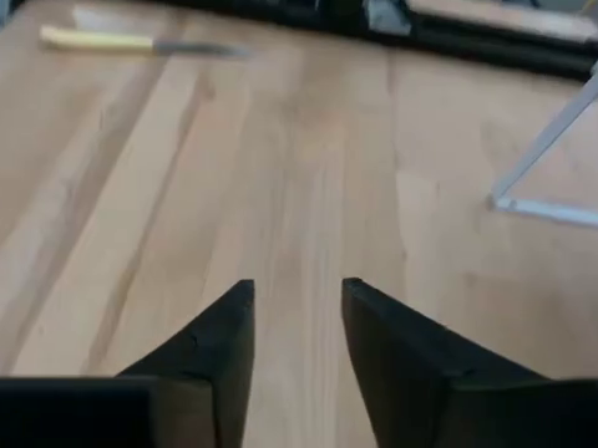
displacement to the cream-yellow-handled knife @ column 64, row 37, fingertip origin, gripper axes
In inches, please. Leave out the unit. Positive means right and down and forward. (-8.1, -3.6, 13.6)
